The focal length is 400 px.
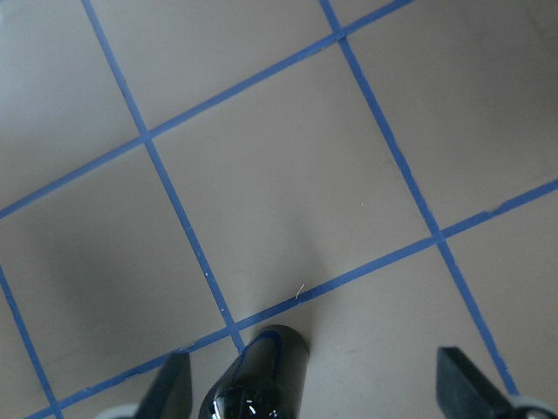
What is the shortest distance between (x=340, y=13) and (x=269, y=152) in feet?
0.543

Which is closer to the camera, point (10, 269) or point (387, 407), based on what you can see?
point (387, 407)

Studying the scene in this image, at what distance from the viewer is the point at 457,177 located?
16.22 inches

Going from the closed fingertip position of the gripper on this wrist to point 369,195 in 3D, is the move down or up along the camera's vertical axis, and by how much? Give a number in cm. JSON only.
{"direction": "up", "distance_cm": 7.2}

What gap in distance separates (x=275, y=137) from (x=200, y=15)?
0.164 meters

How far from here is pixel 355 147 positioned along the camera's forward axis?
1.402 ft

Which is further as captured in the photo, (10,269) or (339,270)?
(10,269)

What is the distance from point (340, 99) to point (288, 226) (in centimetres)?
14.7

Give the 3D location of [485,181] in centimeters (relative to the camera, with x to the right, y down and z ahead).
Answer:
(20.4, -2.6, 40.8)

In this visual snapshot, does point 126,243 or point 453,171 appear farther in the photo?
point 126,243

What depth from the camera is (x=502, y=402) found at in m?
0.110

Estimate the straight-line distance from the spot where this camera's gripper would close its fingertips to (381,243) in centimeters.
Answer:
27.9

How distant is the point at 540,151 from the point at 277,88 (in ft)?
0.904

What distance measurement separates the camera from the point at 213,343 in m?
0.449

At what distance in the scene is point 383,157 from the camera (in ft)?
1.388

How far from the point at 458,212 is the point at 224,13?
332 mm

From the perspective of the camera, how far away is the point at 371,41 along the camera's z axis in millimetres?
425

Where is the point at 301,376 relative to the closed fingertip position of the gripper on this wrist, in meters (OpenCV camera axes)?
(0.005, 0.095, 0.209)

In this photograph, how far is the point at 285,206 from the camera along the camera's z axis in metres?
0.438

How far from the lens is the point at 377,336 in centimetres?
42.3

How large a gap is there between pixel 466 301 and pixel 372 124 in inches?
8.10

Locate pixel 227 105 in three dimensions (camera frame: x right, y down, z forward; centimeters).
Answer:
(-6.4, -11.3, 44.9)

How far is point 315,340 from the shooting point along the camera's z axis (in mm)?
433

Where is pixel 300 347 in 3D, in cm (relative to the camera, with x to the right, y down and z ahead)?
(1.6, 14.4, 41.2)

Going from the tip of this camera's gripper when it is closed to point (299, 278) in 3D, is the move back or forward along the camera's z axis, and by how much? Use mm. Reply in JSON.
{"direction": "forward", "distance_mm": 276}
